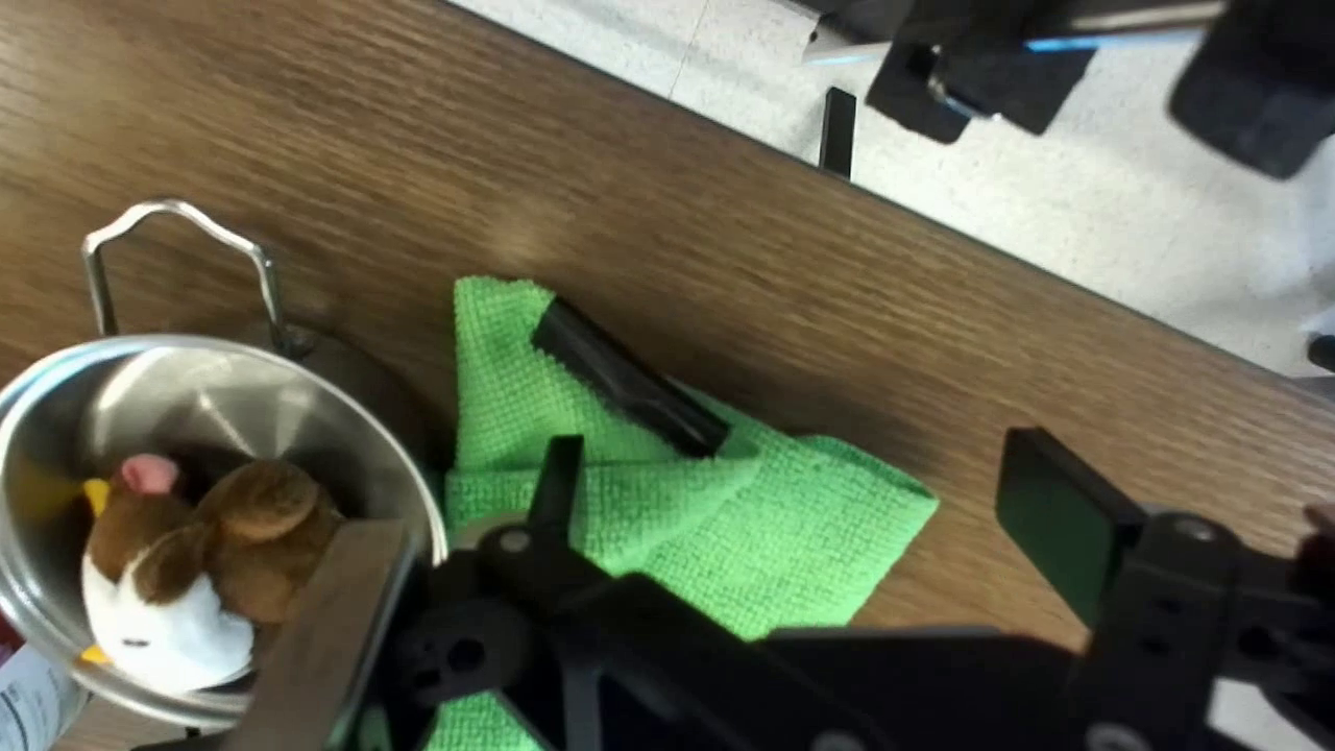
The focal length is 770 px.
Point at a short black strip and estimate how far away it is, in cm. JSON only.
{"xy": [630, 381], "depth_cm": 17.3}
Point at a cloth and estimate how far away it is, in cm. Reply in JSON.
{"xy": [804, 523], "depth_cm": 18.8}
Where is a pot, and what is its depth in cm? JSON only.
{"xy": [339, 434], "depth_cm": 18.4}
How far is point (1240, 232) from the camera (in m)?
0.884
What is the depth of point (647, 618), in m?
0.089
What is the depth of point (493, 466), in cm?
18.1
